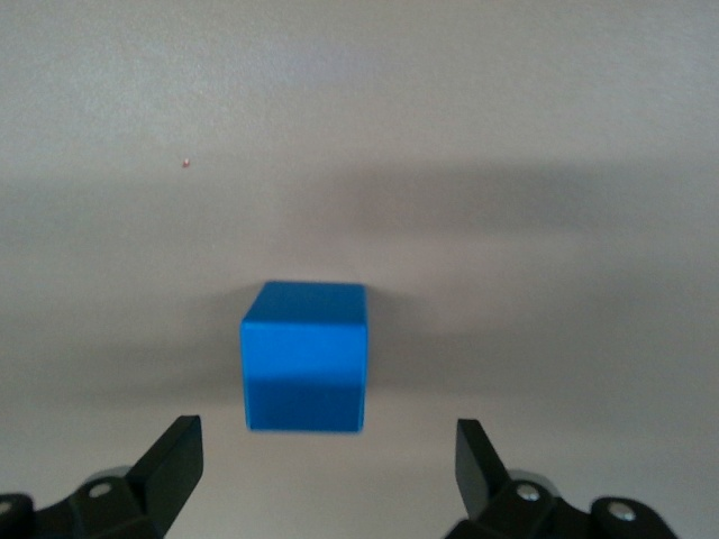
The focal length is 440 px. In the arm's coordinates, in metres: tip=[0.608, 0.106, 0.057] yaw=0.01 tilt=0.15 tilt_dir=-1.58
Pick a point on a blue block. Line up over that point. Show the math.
Blue block: pixel (303, 330)
Spot straight below the gripper: (335, 412)
Error right in the image: about -0.011 m
Error up in the image: about 0.036 m
Image right, in the arm's axes = (cos(yaw), sin(yaw)) = (cos(0.01), sin(0.01)) = (1.000, 0.010)
Image up, in the arm's axes = (-sin(yaw), cos(yaw)) = (-0.010, 1.000)
Move = error right * image right + error up * image up = -0.011 * (1.000, 0.010) + 0.036 * (-0.010, 1.000) = (-0.011, 0.036) m
Target = tip + move = (0.608, 0.106) + (-0.011, 0.036) = (0.597, 0.142) m
Distance to move = sqrt((-0.011)^2 + 0.036^2) = 0.038 m
Already lined up (within 0.02 m)? 0.038 >= 0.02, so no
